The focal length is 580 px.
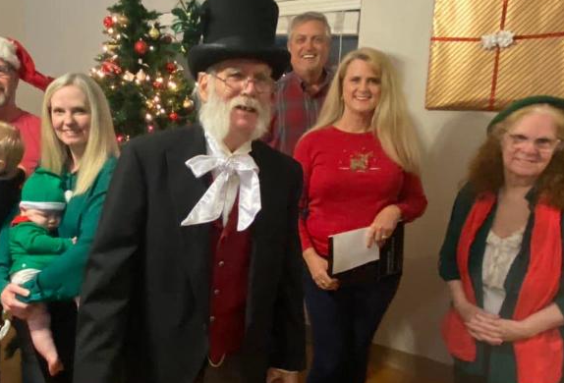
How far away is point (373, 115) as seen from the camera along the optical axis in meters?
2.31

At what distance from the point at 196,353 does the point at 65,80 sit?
0.98m

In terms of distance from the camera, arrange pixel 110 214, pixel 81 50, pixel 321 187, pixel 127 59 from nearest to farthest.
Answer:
pixel 110 214
pixel 321 187
pixel 127 59
pixel 81 50

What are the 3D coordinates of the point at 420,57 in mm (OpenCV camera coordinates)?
(688, -669, 3144)

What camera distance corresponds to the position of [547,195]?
1.78 metres

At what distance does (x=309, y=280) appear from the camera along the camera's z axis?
2.32 meters

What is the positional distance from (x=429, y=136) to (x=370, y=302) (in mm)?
1235

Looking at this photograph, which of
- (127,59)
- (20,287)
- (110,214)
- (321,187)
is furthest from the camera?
(127,59)

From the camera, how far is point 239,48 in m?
1.35

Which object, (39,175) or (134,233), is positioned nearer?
(134,233)

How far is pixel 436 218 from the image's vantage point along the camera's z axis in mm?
3220

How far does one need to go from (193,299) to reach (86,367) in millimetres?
306

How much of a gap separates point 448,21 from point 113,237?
226cm

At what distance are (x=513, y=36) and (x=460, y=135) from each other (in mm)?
499

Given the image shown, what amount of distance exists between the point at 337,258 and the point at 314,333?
370 mm

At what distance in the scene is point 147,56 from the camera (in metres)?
2.87

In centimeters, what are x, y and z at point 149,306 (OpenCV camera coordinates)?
(-33, 29, 139)

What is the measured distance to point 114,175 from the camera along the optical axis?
1.36 m

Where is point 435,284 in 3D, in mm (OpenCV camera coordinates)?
(831, 521, 3236)

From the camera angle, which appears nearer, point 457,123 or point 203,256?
point 203,256

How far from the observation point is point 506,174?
6.28 ft

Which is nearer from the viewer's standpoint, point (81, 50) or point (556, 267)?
point (556, 267)

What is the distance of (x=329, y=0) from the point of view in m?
3.35
